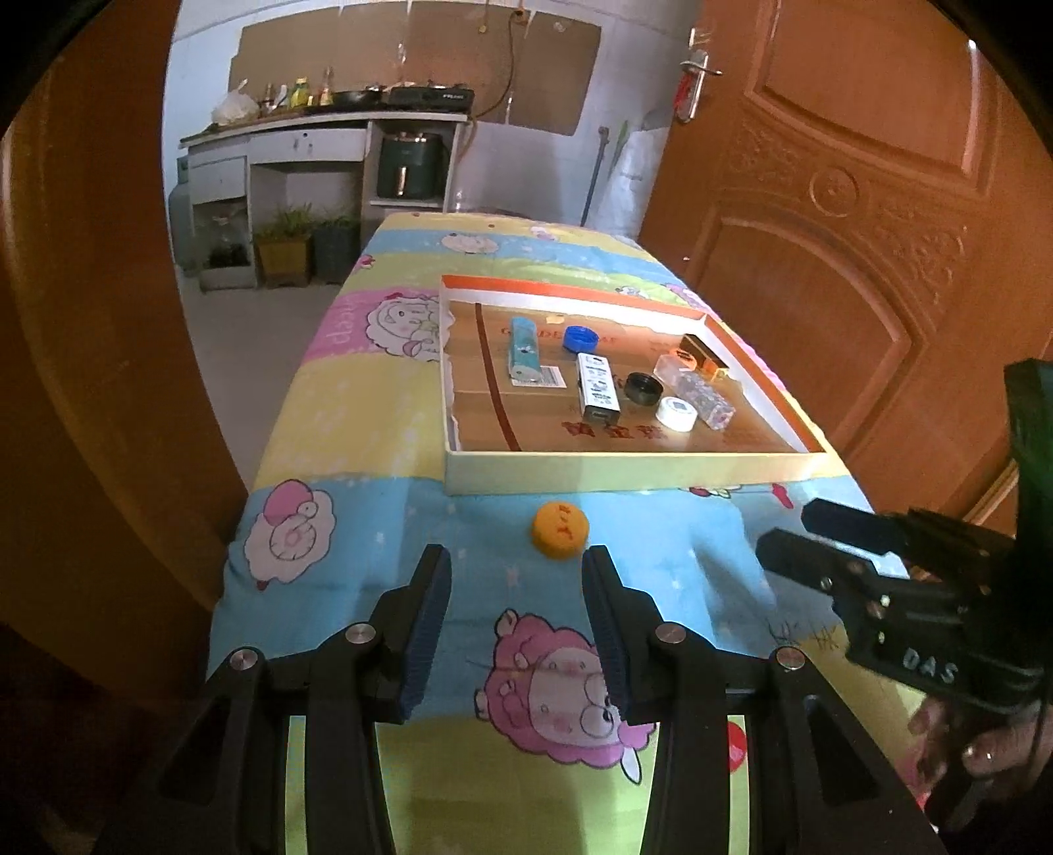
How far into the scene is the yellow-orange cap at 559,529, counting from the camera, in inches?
Approximately 7.9in.
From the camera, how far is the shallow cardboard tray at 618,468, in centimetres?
The shallow cardboard tray at 618,468 sits about 22.0cm away.
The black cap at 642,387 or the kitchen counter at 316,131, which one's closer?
The black cap is in front.
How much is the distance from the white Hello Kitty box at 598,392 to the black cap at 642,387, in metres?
About 0.047m apart.
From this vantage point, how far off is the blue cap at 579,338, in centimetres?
It's 33.9cm away.
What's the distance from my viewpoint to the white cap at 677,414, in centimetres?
Its depth is about 27.9cm.
